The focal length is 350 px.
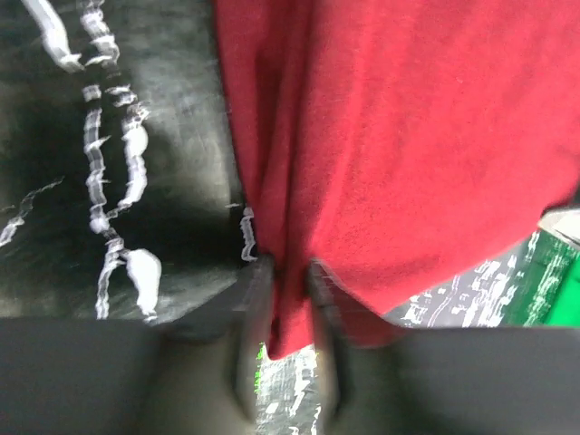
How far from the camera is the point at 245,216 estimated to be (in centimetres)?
13.7

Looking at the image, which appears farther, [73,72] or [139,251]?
[139,251]

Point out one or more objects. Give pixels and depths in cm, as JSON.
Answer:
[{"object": "maroon t-shirt", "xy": [408, 136], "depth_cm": 15.4}]

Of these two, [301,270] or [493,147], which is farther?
[493,147]

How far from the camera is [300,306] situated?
0.15 m

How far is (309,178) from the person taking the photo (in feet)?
0.43

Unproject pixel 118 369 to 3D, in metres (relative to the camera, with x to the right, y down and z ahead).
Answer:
(-0.016, 0.013, 0.032)

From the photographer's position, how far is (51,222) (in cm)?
9.9

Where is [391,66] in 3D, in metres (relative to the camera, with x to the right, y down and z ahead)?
(0.038, -0.060, 0.135)

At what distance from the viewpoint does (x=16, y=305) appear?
102mm

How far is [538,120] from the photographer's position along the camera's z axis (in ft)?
0.69

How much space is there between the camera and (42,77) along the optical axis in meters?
0.09

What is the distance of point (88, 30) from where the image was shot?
0.287ft

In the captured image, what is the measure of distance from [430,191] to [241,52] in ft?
0.38

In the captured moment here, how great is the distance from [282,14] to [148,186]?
0.228ft

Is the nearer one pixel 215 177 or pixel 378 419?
pixel 378 419

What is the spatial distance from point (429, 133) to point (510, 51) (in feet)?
0.21

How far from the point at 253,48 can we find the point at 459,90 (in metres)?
0.10
